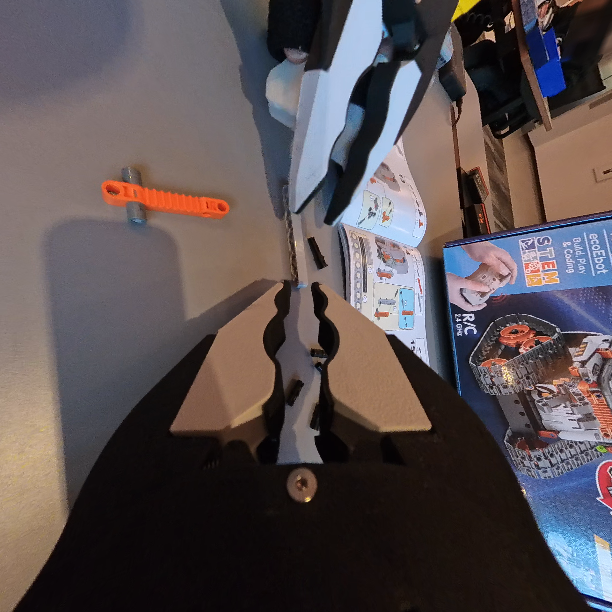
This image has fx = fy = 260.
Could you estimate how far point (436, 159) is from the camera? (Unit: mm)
369 millimetres
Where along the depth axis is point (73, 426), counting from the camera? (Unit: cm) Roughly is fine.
10 centimetres
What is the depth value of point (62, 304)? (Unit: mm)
101 millimetres
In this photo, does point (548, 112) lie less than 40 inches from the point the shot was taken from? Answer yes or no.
no
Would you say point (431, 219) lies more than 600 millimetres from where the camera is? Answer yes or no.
no
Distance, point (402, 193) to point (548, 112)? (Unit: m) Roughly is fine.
2.46 metres
